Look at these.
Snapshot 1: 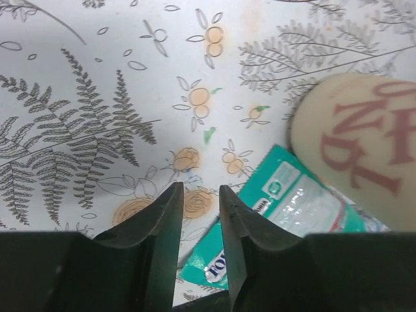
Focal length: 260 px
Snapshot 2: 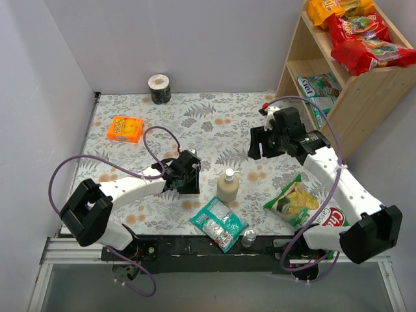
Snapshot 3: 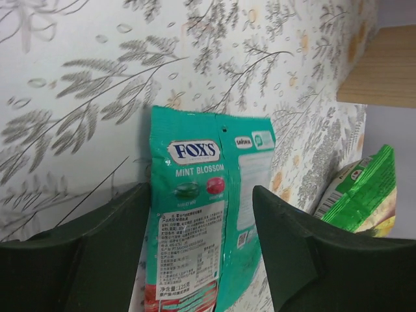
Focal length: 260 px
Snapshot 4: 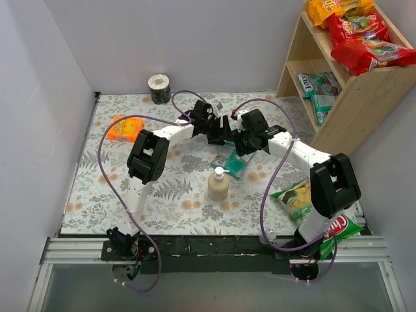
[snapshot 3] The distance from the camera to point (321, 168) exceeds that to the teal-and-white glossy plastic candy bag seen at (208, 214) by 22.1 centimetres.
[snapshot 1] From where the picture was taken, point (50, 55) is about 12.9 centimetres away.
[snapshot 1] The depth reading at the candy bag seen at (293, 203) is 20.0 centimetres.
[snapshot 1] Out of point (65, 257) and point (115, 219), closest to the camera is point (65, 257).
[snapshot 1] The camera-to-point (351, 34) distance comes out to 17.2 centimetres.
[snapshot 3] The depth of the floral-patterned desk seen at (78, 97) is 11.5 centimetres.
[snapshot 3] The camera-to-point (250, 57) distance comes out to 19.7 centimetres.
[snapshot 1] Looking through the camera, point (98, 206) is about 17.4 centimetres away.
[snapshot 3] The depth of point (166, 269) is 15.4 centimetres.
